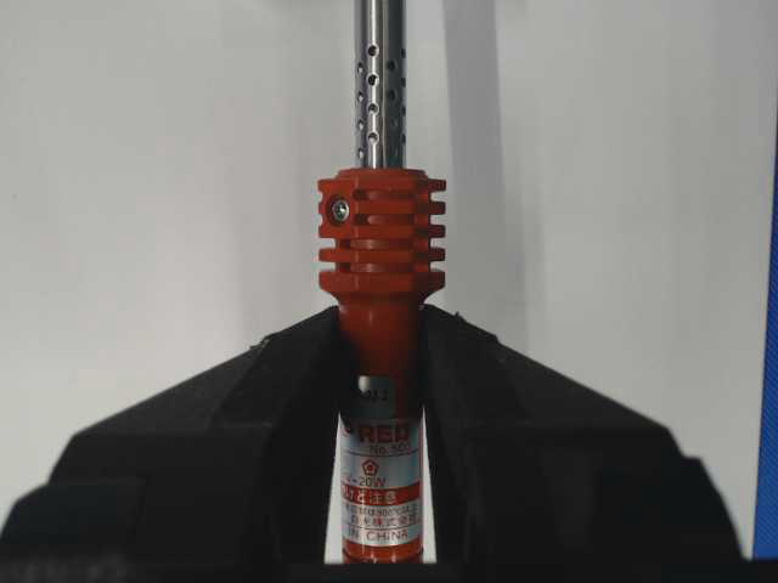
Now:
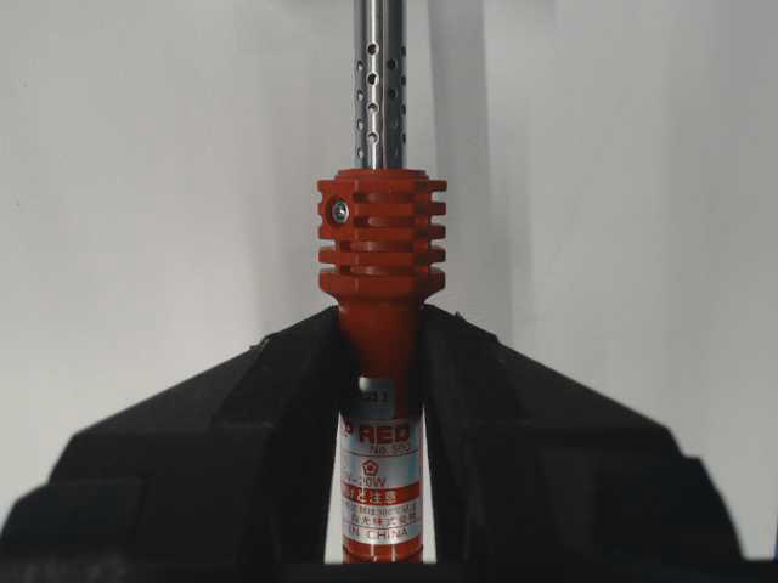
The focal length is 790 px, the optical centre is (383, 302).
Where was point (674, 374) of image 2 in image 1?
[651, 360]
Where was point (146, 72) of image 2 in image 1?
[137, 71]
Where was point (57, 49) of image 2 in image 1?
[52, 49]
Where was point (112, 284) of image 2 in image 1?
[106, 276]
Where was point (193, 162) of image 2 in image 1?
[184, 157]
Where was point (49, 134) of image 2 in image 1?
[44, 131]
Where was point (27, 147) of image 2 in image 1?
[23, 144]
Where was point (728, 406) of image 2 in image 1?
[705, 391]
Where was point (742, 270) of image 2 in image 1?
[715, 258]
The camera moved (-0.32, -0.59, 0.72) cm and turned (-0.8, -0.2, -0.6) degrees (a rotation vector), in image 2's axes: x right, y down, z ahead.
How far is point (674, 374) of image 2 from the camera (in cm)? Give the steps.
Same point in image 1: (651, 360)
Lens distortion: small
Without the rotation = (651, 360) rotated by (0.8, 0.2, 0.6) degrees = (653, 352)
Parallax in y = 352 - 374 = -22 px
Pixels from centre = 352 - 302 = 50 px
Depth = (focal length × move down - pixels from centre × move ahead) / parallax = (790 × (-0.59) - 50 × 0.72) / (-22) = (-466.1 - 36) / (-22) = -502.1 / (-22) = 22.8 cm
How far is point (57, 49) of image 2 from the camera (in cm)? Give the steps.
Same point in image 1: (52, 49)
Lens distortion: small
Without the rotation = (52, 49) rotated by (0.8, 0.2, 0.6) degrees = (56, 34)
Parallax in y = 34 - 49 = -15 px
Pixels from centre = 34 - 302 = -268 px
Depth = (focal length × move down - pixels from centre × move ahead) / parallax = (790 × (-0.59) - (-268) × 0.72) / (-15) = (-466.1 - (-192.96)) / (-15) = -273.14 / (-15) = 18.2 cm
